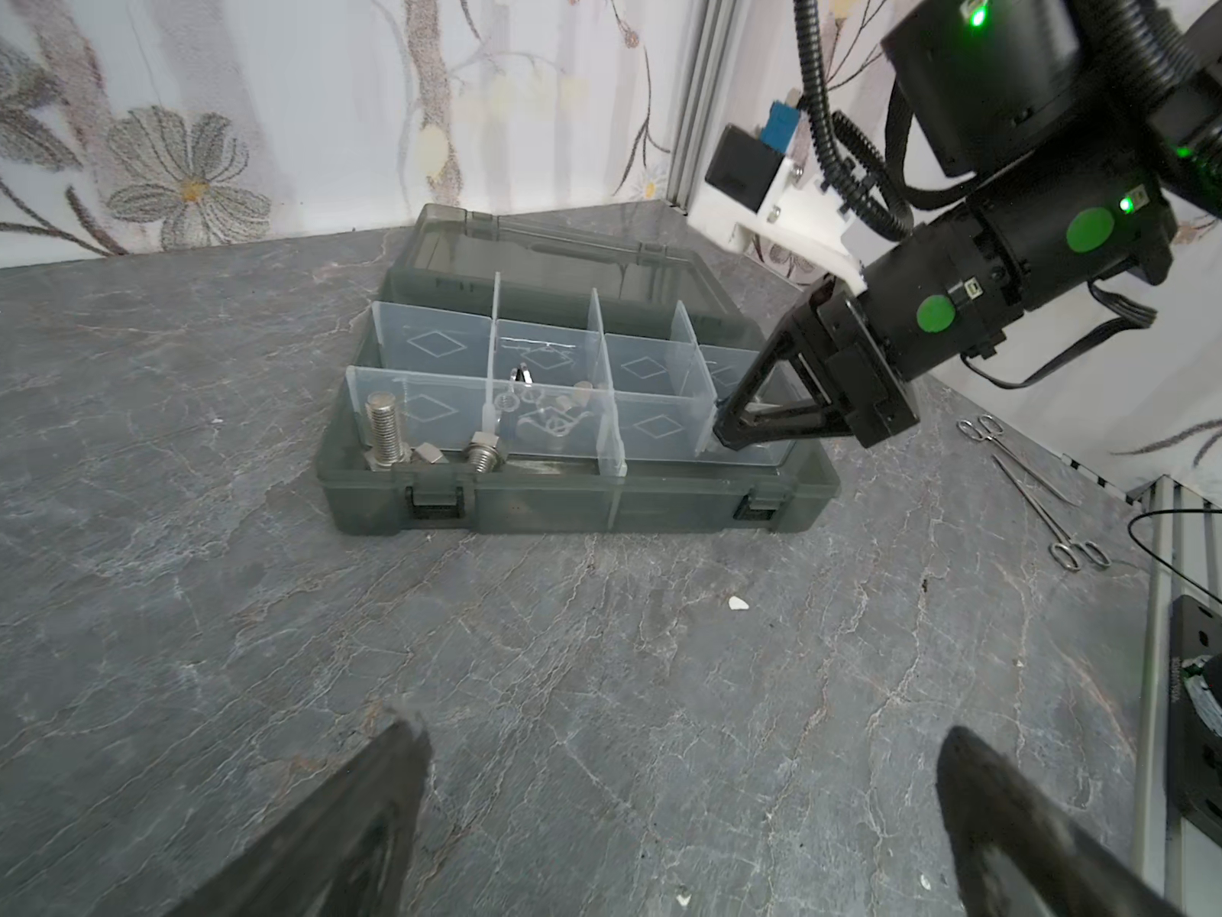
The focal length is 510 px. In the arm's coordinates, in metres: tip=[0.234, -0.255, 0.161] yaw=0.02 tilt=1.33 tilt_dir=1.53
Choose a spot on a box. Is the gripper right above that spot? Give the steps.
Box: at (565, 504)
Going straight down, the gripper lands at: (574, 911)
Offset right in the picture ≈ -0.033 m
Offset up in the picture ≈ 0.158 m
Picture right, in the arm's axes = (cos(yaw), sin(yaw)) = (cos(0.02), sin(0.02)) = (1.000, 0.020)
Picture up, in the arm's axes = (-sin(yaw), cos(yaw)) = (-0.020, 1.000)
Move = offset right * picture right + offset up * picture up = -0.033 * (1.000, 0.020) + 0.158 * (-0.020, 1.000) = (-0.036, 0.157) m
Goal = tip + move = (0.234, -0.255) + (-0.036, 0.157) = (0.198, -0.098) m
Distance to move = sqrt((-0.036)^2 + 0.157^2) = 0.161 m
Lined up (within 0.02 m)? 0.161 >= 0.02, so no
